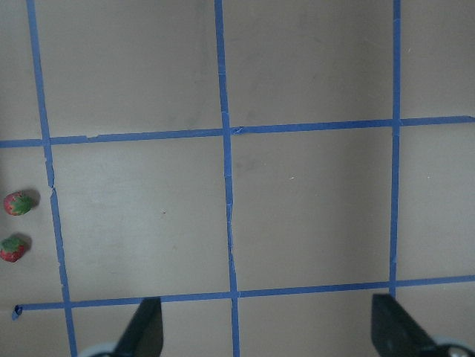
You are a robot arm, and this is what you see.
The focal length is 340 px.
Q1. sideways offset the small red green-capped strawberry at x=17, y=204 vs gripper
(Unit: meters) Digits only. Count right as positive.
A1. -0.305

Q2. how far forward along the tool axis is the small red green-capped strawberry at x=17, y=204 relative to the finger tips
(Unit: meters) Digits only.
A2. 0.288

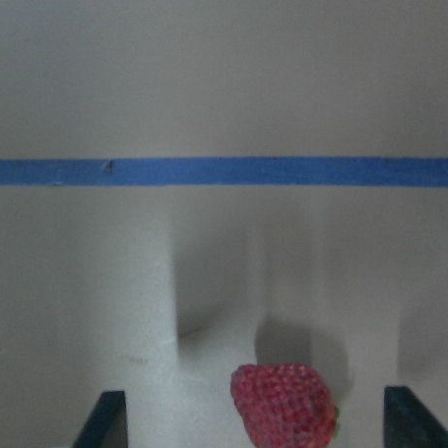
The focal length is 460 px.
Q3. sideways offset the strawberry vs gripper
(Unit: meters) Digits only. Count right as positive.
A3. 0.011

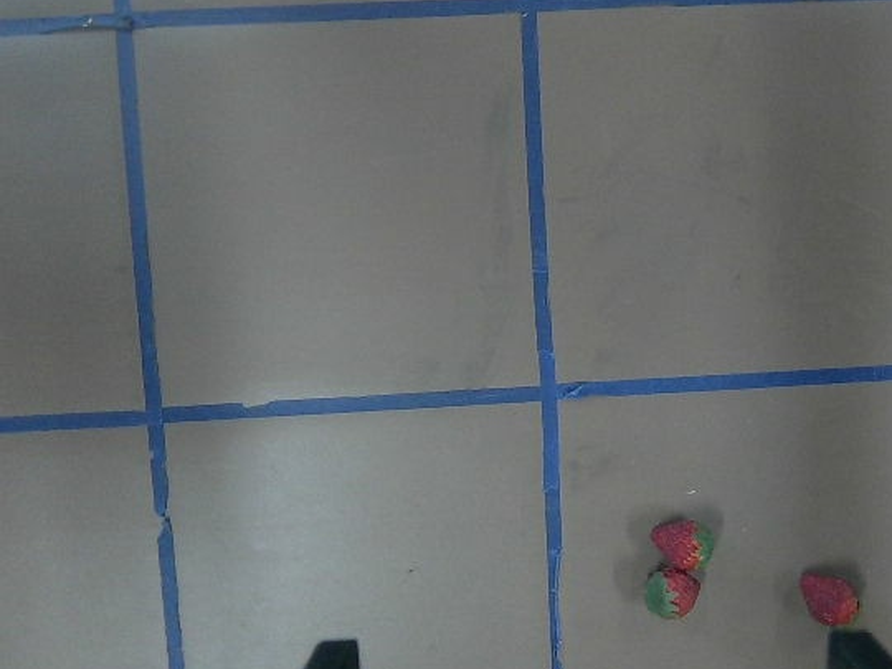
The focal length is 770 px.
Q4. sideways offset the small red green-capped strawberry at x=673, y=590 vs gripper
(Unit: meters) Digits only. Count right as positive.
A4. 0.071

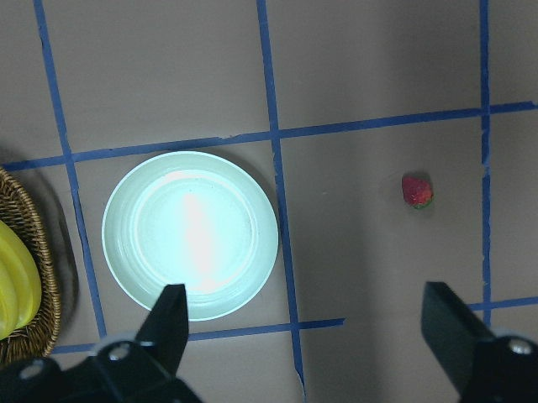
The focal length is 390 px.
Q5. sideways offset the small red green-capped strawberry vs gripper
(Unit: meters) Digits only. Use signs: + is right.
A5. 0.137

